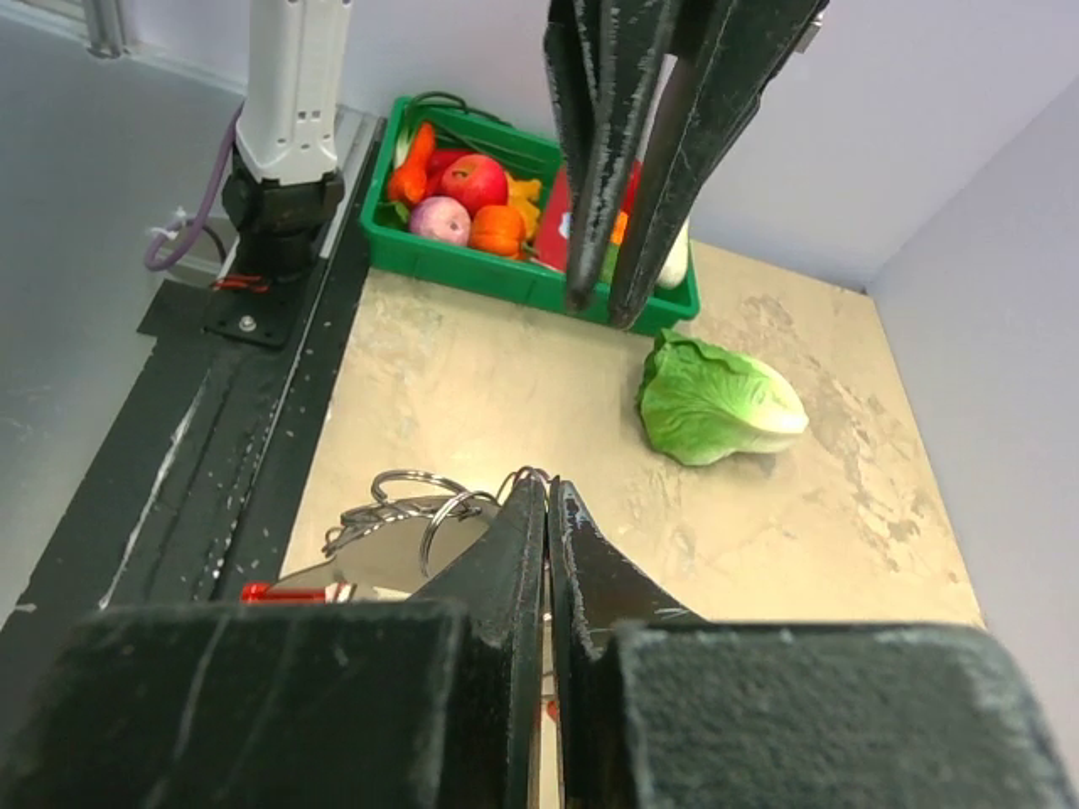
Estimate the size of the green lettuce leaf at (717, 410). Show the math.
Physical span: about 16.6 cm
Edges: (641, 385), (796, 436)
Apparent span = sqrt((796 - 641)^2 + (436 - 385)^2) = 163 px
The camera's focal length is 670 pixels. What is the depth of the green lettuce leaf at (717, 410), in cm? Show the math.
Distance from the camera = focal length * physical span / apparent span = 670 * 16.6 / 163 = 68.2 cm
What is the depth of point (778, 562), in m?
0.656
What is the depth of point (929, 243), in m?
0.905
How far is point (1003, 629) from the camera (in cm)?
68.4
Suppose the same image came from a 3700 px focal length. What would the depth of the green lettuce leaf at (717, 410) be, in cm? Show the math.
Distance from the camera = focal length * physical span / apparent span = 3700 * 16.6 / 163 = 376.8 cm
